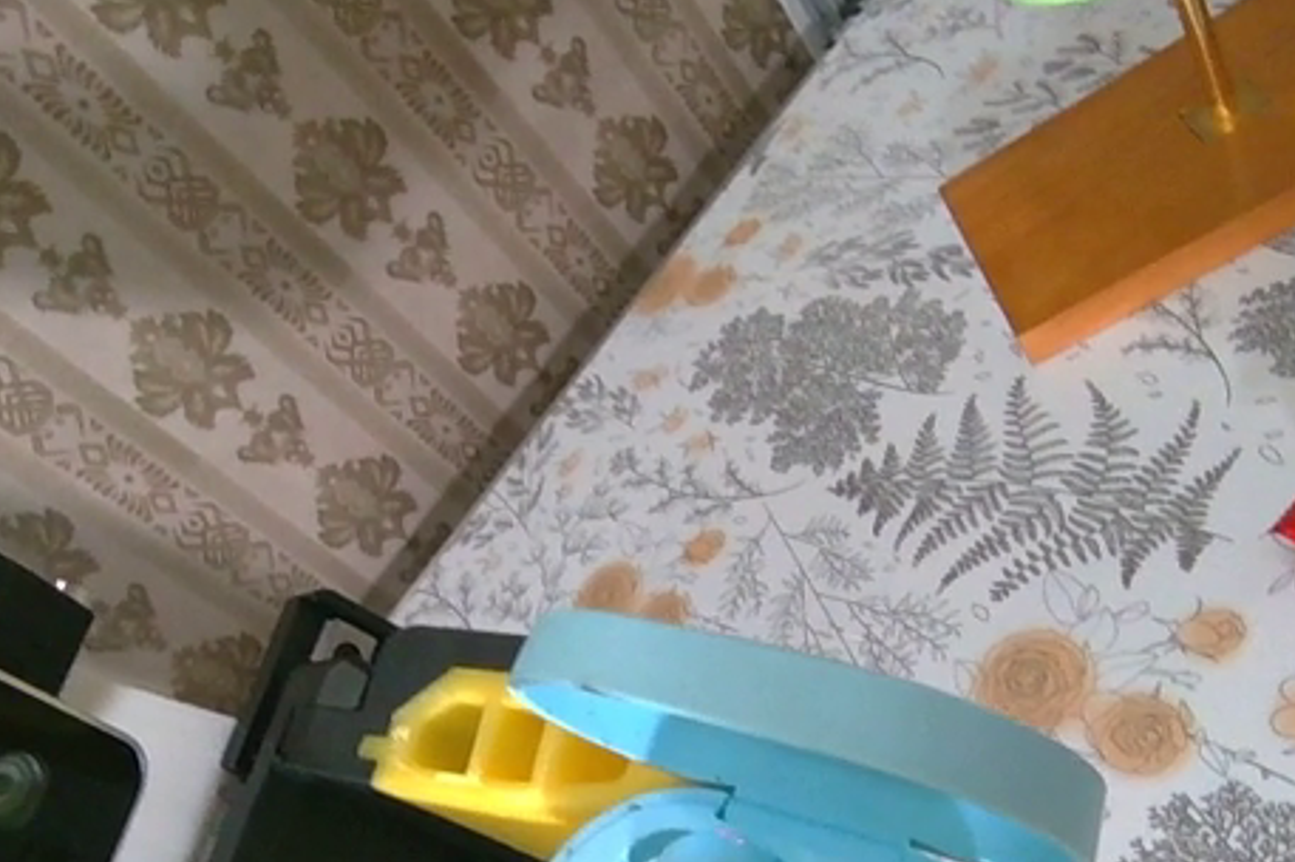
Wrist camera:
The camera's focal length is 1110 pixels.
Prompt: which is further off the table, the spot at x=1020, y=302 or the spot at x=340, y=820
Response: the spot at x=340, y=820

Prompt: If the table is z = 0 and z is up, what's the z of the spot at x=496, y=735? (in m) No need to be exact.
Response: ~0.24m

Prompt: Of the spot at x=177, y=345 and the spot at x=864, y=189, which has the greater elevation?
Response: the spot at x=177, y=345

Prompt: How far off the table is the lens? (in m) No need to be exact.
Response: ~0.34m

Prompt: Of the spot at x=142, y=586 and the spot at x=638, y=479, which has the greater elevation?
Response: the spot at x=142, y=586

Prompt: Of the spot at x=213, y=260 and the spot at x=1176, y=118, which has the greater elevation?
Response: the spot at x=213, y=260

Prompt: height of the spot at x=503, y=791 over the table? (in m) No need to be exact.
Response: ~0.24m

